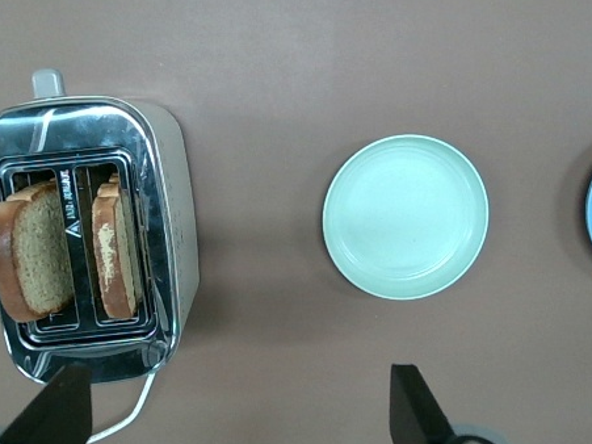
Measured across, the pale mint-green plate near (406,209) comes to 197 millimeters.
